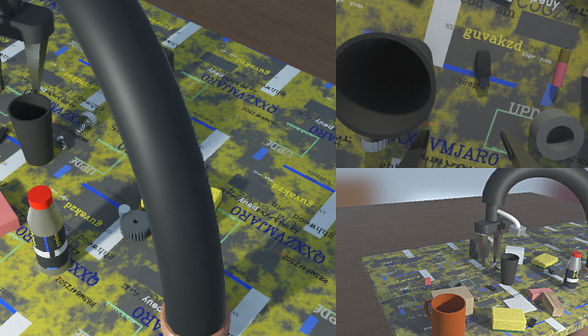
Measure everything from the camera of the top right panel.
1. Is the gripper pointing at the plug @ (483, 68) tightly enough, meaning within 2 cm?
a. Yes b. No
b
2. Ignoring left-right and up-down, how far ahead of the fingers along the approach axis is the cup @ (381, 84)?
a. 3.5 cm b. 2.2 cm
b
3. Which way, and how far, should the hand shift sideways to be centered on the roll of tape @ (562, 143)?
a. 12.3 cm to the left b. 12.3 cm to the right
b
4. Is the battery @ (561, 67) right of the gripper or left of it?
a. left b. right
b
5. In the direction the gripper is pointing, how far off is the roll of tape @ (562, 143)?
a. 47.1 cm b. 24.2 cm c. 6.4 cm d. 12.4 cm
c
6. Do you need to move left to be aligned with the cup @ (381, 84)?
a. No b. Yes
b
